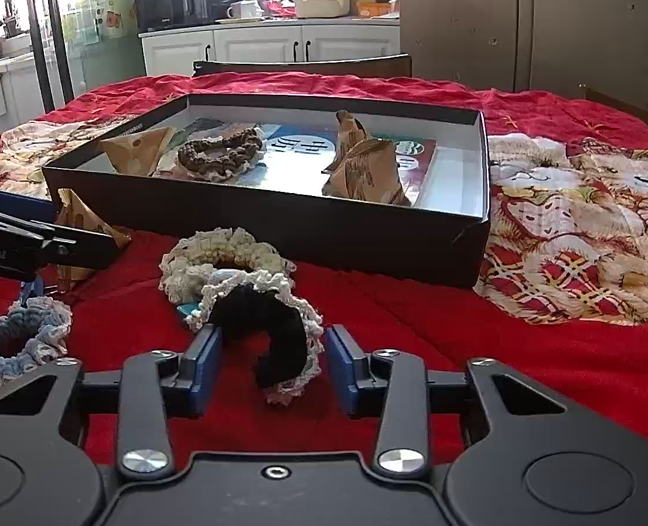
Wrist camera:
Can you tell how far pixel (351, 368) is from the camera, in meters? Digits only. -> 0.098
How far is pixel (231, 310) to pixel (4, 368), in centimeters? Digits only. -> 11.5
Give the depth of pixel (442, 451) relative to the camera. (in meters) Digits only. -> 0.137
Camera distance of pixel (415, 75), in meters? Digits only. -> 1.329
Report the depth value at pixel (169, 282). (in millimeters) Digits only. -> 214
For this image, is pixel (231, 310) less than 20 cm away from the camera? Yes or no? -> Yes
